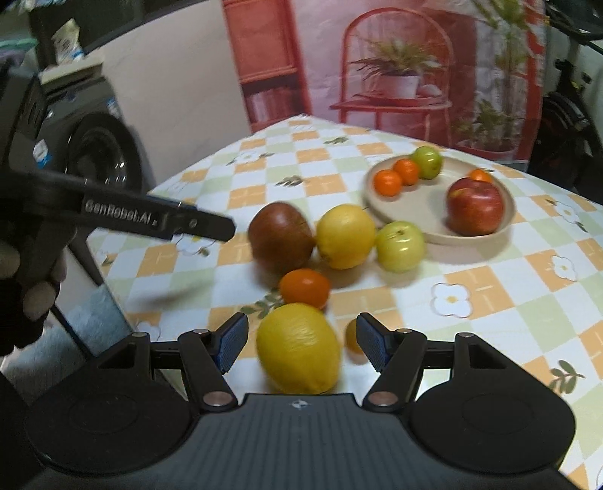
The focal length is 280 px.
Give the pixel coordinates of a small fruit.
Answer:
(353, 339)

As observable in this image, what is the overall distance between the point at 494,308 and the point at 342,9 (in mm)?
899

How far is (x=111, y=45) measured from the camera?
0.807 meters

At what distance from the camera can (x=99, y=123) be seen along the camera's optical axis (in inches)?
33.54

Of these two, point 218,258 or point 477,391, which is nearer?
point 477,391

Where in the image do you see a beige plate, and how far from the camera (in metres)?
(426, 205), 0.319 metres

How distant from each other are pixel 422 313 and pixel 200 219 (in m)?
0.188

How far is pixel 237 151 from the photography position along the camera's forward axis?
541mm

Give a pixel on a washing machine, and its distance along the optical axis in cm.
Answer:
(101, 158), 99.9 cm

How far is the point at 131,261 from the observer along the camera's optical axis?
327 millimetres

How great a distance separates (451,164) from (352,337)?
1.027 ft

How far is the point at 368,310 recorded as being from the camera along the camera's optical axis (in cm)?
22.9

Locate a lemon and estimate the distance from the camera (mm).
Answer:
(297, 347), 159 mm

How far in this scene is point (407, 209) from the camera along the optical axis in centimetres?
31.8

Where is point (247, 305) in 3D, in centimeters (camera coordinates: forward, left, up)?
(25.1, 4.8, -5.2)

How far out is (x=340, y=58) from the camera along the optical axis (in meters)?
0.746

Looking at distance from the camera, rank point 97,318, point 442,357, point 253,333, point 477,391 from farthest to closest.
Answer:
1. point 97,318
2. point 253,333
3. point 442,357
4. point 477,391

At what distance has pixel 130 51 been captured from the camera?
85.6 centimetres

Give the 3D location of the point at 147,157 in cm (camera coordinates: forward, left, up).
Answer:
(122.6, 77.6, 46.3)

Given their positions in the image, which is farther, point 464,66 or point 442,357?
point 464,66

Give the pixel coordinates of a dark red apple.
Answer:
(281, 237)

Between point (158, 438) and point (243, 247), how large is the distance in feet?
0.919

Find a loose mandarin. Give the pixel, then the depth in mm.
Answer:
(304, 288), 219 mm
